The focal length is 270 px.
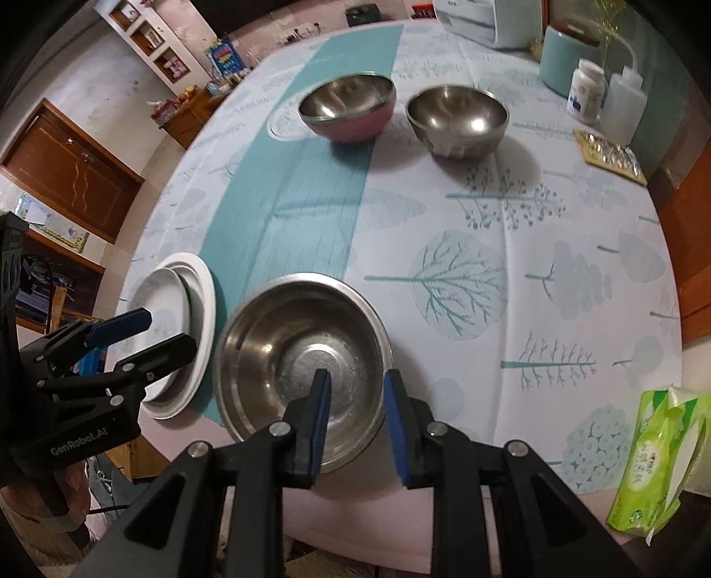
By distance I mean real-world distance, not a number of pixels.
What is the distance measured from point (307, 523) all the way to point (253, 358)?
166mm

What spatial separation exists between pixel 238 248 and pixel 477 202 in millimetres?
274

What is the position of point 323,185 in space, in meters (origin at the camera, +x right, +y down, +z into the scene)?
(-0.040, -0.141, 0.295)

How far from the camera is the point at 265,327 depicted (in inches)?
8.98

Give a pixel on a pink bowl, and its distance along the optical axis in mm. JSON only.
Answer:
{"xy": [351, 126], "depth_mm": 252}

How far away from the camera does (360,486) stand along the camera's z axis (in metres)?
0.191

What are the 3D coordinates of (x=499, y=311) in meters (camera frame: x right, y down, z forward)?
(0.116, 0.004, 0.201)

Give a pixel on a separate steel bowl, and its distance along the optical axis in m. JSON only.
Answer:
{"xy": [457, 120], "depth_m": 0.233}

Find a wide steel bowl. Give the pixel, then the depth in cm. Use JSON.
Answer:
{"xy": [284, 338], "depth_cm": 23.8}

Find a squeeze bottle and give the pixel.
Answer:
(622, 106)

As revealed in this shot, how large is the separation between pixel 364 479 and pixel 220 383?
0.143 meters

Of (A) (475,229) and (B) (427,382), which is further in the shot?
(A) (475,229)

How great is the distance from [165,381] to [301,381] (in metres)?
0.190

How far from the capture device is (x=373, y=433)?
156 millimetres

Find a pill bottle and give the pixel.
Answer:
(586, 91)

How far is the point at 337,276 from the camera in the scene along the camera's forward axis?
0.253m

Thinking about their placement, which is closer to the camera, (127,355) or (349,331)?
(349,331)

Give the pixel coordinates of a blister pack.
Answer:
(609, 155)

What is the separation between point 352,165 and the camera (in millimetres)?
293

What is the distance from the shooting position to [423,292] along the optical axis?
225 mm

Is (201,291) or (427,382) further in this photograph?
(201,291)

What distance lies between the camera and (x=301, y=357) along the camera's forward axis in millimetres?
238

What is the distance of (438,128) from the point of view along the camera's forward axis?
240mm
